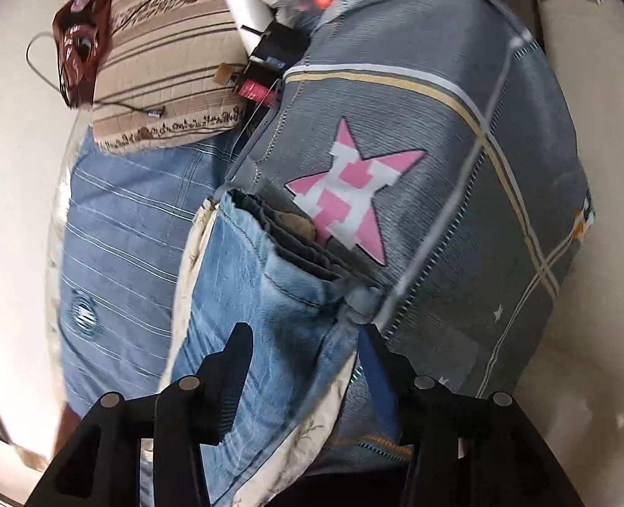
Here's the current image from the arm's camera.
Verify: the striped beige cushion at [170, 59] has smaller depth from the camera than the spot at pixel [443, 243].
No
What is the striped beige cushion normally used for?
Resting or leaning on comfortably.
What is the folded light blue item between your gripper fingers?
It looks like a pair of denim jeans.
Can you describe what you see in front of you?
My two black gripper fingers are over a folded pair of blue jeans lying on a denim-look surface with stripes and a star, with a striped beige cushion and some small items nearby.
